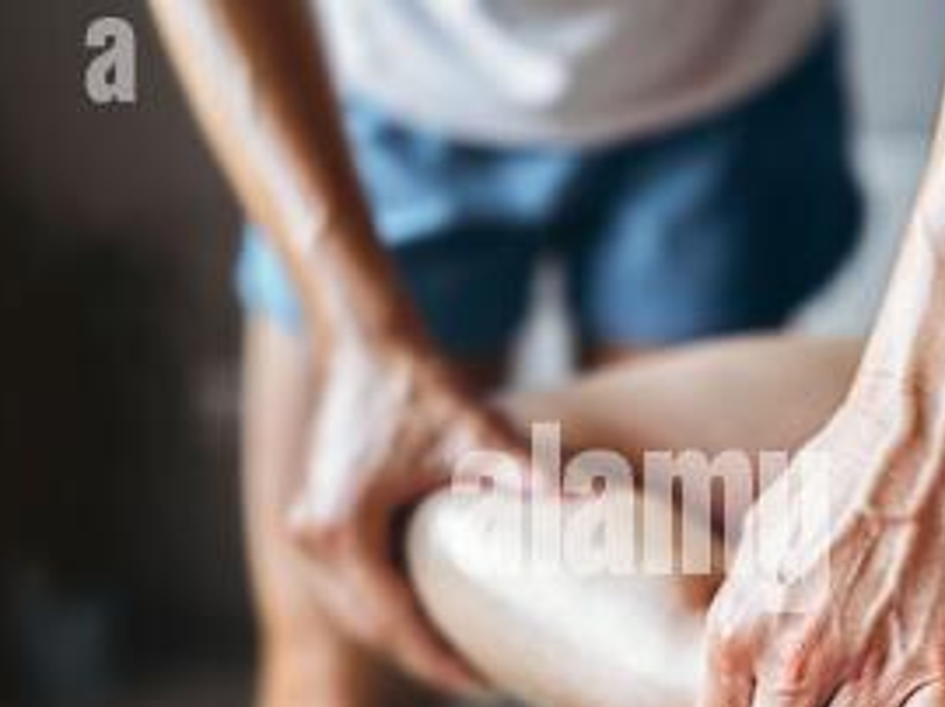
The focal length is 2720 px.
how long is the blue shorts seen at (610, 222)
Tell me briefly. Judging from the image, the blue shorts seen at (610, 222) is about 1.2 ft long.
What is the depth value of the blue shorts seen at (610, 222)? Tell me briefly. From the lens, the blue shorts seen at (610, 222) is about 5.5 ft away.
